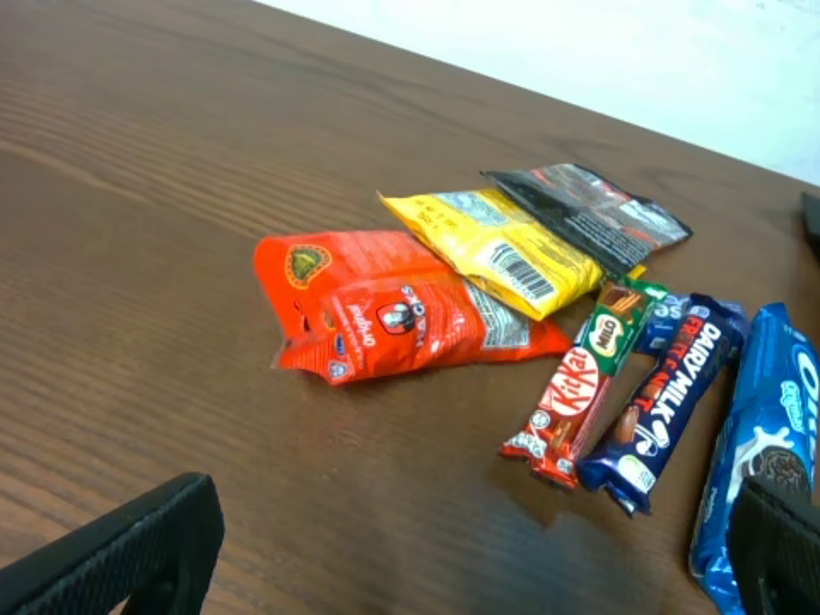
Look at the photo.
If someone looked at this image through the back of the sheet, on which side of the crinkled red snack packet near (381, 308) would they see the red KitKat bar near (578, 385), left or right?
Left
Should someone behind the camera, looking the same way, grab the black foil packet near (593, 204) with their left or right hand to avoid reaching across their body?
Right
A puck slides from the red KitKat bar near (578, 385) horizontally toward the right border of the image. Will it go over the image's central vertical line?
No
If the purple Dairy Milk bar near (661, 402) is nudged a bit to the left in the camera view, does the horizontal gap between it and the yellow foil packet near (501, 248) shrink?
Yes
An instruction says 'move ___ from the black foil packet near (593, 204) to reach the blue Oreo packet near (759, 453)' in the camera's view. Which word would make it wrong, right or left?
Left
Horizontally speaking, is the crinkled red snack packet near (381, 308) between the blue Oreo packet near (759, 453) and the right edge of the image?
No
